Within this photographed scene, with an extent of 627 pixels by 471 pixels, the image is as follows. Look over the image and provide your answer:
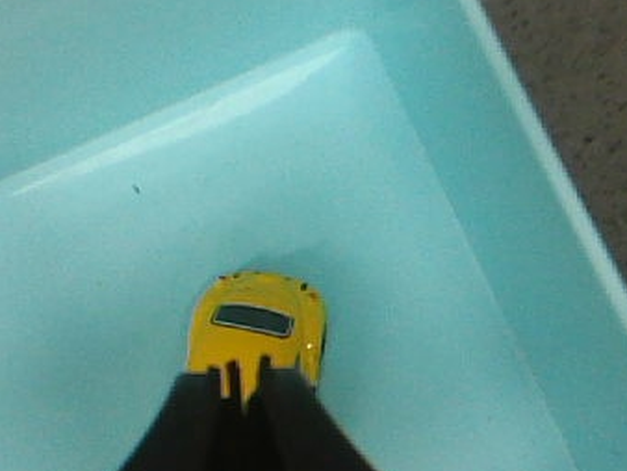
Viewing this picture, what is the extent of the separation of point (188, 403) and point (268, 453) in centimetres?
1.2

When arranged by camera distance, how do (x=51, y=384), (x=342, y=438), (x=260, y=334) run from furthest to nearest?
(x=51, y=384) > (x=260, y=334) > (x=342, y=438)

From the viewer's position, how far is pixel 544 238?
257 millimetres

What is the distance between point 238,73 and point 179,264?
0.256ft

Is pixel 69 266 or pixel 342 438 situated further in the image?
pixel 69 266

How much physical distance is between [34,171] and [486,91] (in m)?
0.19

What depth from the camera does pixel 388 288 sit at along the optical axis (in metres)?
0.34

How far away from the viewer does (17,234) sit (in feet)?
1.15

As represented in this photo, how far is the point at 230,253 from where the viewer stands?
0.34 metres

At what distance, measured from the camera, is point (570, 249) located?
24.1 cm

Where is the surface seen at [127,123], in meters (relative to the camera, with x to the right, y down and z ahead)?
(-0.073, -0.044, 0.353)

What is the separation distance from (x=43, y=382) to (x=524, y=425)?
6.82 inches

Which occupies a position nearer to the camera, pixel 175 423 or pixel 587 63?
pixel 175 423

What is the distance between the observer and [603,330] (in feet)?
0.79

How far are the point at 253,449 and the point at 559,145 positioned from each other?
0.26m

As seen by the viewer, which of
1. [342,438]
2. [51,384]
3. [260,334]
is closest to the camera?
[342,438]

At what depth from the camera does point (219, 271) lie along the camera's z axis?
0.34 metres

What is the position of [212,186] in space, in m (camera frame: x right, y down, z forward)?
(-0.039, -0.019, 0.349)

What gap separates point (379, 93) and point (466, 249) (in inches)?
2.70

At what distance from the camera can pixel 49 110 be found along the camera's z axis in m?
0.32

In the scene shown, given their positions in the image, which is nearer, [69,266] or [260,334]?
[260,334]

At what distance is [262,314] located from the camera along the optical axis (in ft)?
0.99

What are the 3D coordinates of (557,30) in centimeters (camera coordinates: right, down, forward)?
(9.2, -7.8, 35.6)
